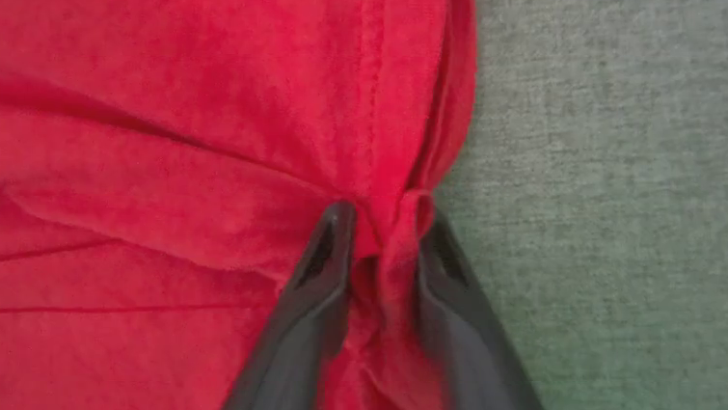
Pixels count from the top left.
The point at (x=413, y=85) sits 9.1 centimeters from the camera.
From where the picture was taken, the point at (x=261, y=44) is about 9.8 centimeters away.
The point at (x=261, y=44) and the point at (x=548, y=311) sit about 8.0 centimeters from each other.
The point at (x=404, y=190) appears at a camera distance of 9.4 centimeters.
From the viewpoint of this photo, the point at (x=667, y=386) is 9.5 centimeters away.
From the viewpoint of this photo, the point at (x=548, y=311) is 9.8 centimeters away.
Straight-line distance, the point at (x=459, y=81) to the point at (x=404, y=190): 2.5 centimeters.
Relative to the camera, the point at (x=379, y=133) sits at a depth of 9.4 centimeters.
